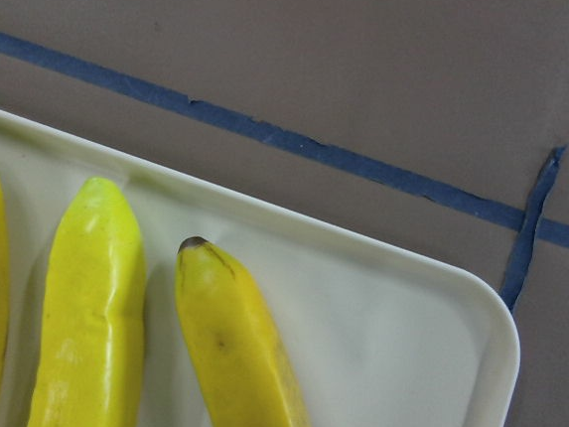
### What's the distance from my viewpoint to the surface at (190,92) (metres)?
0.219 m

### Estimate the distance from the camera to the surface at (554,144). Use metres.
0.211 m

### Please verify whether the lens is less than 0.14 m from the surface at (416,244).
no

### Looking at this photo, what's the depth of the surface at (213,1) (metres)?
0.226 m

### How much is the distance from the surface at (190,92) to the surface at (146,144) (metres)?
0.032 m

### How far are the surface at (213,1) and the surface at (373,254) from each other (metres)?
0.144 m

